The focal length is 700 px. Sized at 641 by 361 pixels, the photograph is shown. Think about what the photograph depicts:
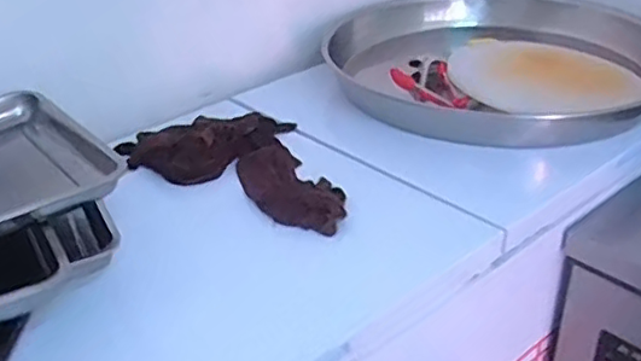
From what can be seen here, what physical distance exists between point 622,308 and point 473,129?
382mm

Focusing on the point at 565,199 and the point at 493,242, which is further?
the point at 565,199

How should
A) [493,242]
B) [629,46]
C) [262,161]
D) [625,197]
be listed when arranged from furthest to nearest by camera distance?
[629,46] > [625,197] > [262,161] > [493,242]

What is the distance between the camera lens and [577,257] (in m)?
1.170

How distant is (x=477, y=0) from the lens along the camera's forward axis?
5.529 feet

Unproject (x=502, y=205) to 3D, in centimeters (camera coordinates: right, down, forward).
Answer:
(37.4, 5.2, 145.6)

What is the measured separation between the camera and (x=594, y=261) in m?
1.146

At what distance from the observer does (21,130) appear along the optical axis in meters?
1.013

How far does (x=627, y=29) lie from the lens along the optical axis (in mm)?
1529

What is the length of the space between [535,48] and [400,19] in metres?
0.312

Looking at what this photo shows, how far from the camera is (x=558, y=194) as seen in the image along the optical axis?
1360 millimetres

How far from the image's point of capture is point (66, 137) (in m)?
0.976

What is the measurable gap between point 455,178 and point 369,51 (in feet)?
1.332

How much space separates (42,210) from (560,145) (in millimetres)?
877

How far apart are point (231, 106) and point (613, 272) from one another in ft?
2.712

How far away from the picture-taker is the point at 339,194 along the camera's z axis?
112.6 cm

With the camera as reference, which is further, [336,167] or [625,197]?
[625,197]

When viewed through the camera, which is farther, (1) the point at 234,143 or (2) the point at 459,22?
(2) the point at 459,22

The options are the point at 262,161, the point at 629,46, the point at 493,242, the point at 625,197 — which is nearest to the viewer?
the point at 493,242

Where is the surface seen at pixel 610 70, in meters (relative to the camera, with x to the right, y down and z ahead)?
(0.590, -0.224, 1.455)

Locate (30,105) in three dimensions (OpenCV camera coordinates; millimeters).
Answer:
(-443, -115, 1054)

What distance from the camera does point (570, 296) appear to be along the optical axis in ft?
3.993

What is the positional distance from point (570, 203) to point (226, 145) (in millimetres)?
664
